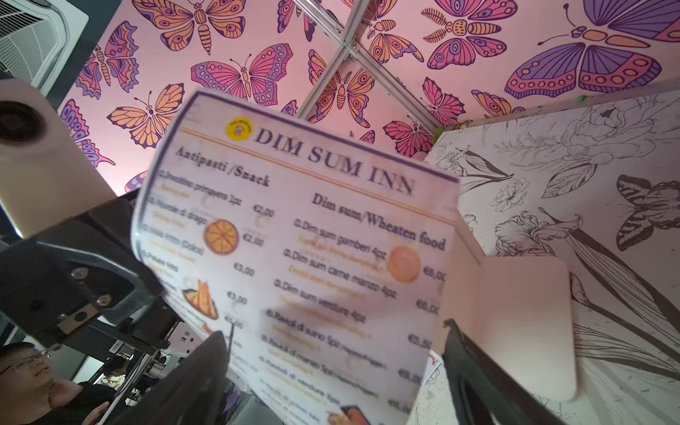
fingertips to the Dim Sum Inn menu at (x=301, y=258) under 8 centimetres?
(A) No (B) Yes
(B) Yes
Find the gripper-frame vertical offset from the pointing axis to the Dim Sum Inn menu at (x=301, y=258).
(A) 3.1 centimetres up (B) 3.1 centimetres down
(A) 3.1 centimetres up
